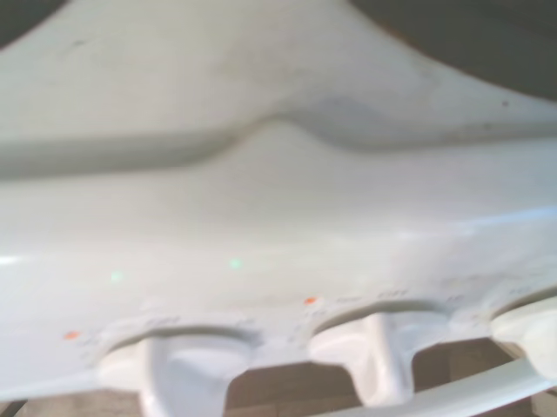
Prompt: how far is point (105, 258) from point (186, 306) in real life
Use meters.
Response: 0.031 meters.

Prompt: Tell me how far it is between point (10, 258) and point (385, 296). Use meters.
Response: 0.105 meters.

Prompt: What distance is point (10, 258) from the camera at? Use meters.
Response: 0.121 meters.

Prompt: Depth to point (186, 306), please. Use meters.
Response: 0.147 meters.

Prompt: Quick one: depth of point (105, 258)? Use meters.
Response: 0.124 meters.

